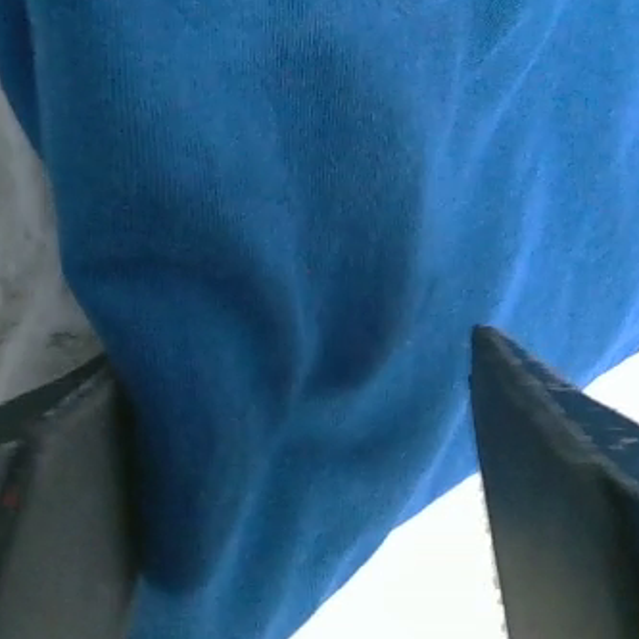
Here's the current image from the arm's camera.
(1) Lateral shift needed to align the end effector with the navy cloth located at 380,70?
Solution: 11 millimetres right
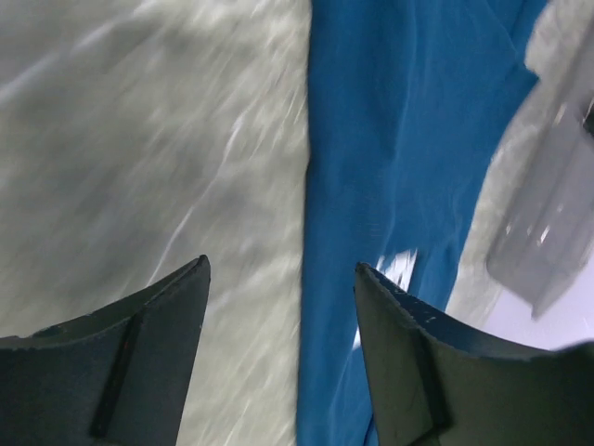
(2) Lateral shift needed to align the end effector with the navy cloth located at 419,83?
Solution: 79 millimetres right
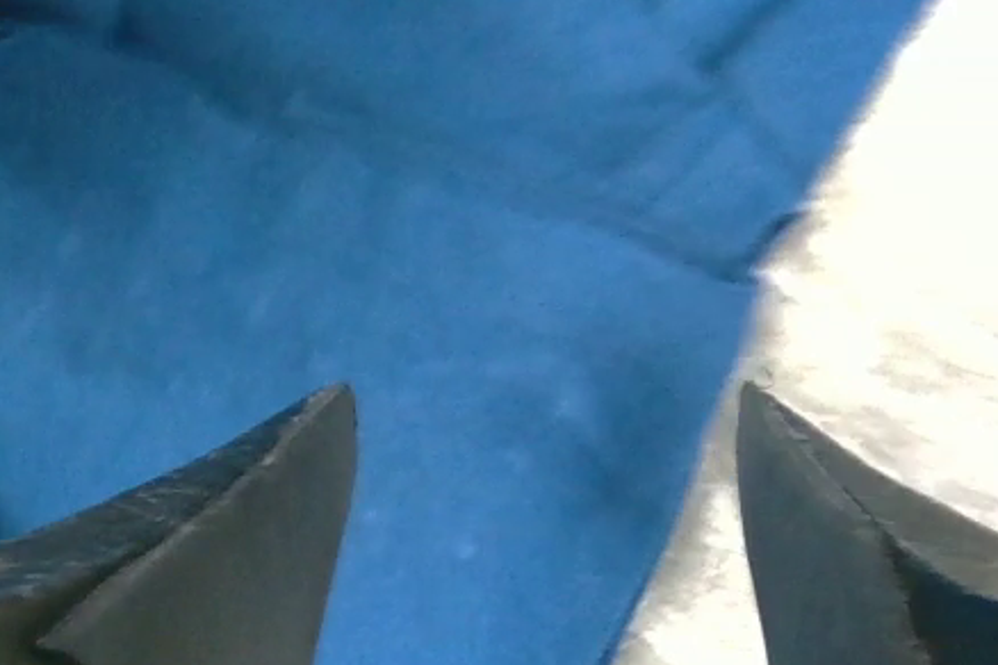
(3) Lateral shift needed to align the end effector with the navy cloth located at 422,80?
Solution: 31 millimetres left
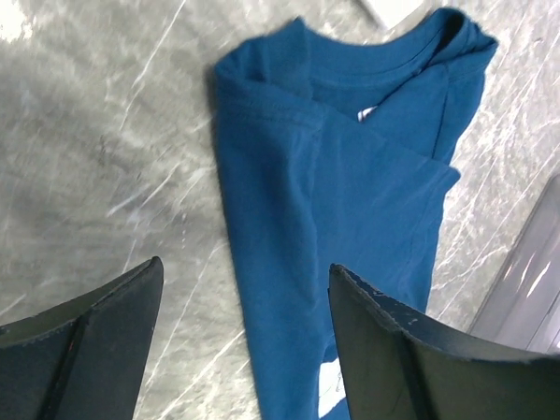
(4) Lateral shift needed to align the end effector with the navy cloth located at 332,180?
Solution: 53 millimetres right
